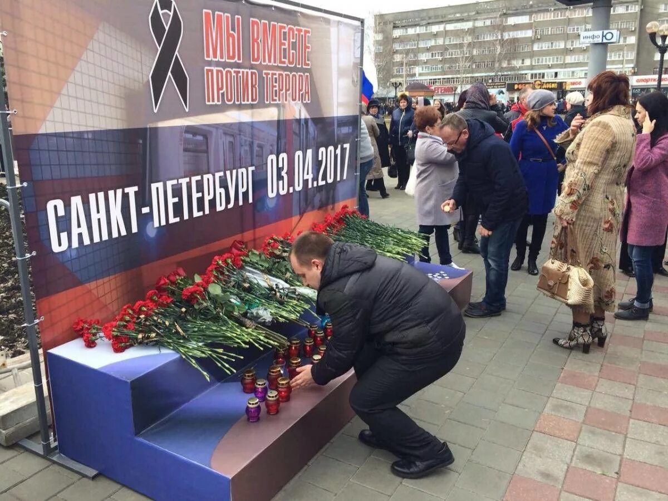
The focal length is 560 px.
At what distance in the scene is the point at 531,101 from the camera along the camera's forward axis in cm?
579

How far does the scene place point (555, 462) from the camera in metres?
3.00

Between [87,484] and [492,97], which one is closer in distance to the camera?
[87,484]

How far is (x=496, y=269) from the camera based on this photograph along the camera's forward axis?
15.9 ft

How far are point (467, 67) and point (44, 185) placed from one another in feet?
275

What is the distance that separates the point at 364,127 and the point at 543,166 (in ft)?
6.77

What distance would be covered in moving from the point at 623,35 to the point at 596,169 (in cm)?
7639

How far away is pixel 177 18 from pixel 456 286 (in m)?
3.05

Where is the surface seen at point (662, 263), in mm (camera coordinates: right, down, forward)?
(3682, 141, 6270)

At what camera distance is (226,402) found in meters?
3.03

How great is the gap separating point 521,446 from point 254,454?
1.55 m

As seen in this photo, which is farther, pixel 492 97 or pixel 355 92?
pixel 492 97

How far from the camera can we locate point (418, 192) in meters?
5.62

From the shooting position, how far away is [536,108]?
18.8ft

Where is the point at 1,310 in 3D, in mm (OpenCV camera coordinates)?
(-2911, 524, 4891)

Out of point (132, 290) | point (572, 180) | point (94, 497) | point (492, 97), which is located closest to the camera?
point (94, 497)

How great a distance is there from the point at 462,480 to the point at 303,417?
0.87 meters

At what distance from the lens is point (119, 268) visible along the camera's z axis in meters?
3.11

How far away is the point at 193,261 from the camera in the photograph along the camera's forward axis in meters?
3.63

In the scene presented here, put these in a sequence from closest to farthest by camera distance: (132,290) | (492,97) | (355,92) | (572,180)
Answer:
(132,290)
(572,180)
(355,92)
(492,97)

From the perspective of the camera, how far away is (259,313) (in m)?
3.30

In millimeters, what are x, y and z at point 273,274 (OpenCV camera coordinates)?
(-420, 167, 3852)

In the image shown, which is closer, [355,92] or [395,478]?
[395,478]
